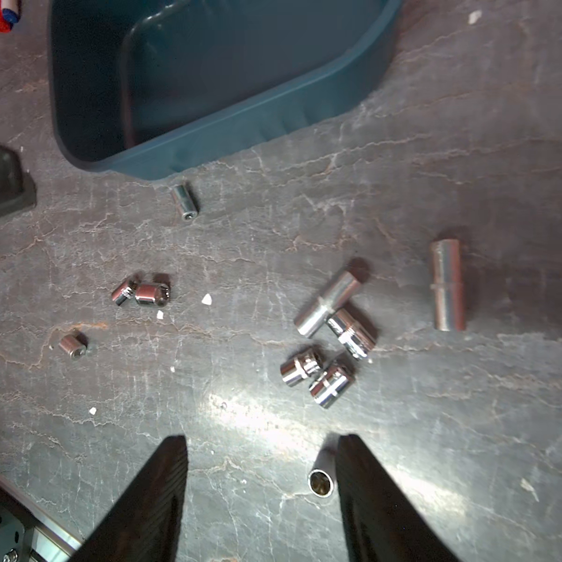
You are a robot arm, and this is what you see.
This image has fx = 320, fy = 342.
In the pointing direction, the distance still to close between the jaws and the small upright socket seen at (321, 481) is 2 inches.
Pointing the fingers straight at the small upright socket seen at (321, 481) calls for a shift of 2 inches to the right and 4 inches down.
